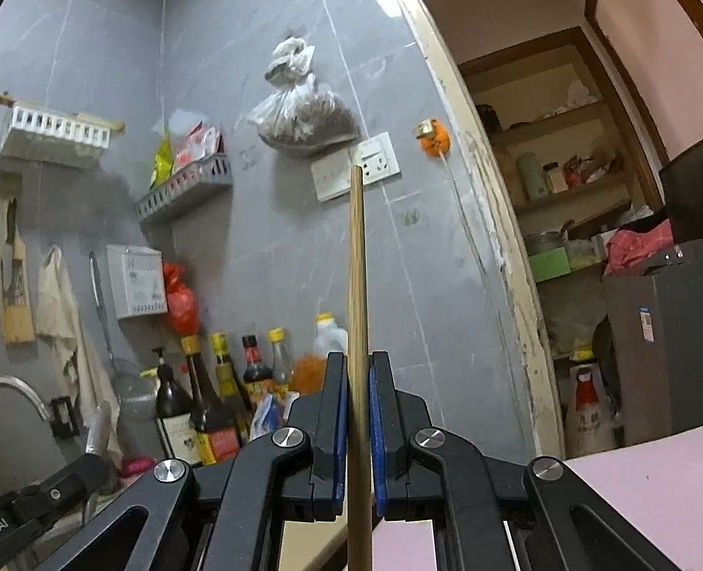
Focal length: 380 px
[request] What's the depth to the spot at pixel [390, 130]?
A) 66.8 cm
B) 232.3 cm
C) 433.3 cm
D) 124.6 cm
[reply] A)
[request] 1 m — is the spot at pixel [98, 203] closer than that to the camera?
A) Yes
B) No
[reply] A)
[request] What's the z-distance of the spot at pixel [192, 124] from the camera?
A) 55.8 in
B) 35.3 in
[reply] B)
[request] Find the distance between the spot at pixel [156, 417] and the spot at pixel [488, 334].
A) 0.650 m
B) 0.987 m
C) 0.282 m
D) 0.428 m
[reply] A)
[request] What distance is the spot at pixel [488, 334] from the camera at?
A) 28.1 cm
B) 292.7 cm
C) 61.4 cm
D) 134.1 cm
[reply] C)
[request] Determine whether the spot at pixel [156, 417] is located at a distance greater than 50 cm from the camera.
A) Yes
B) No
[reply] A)
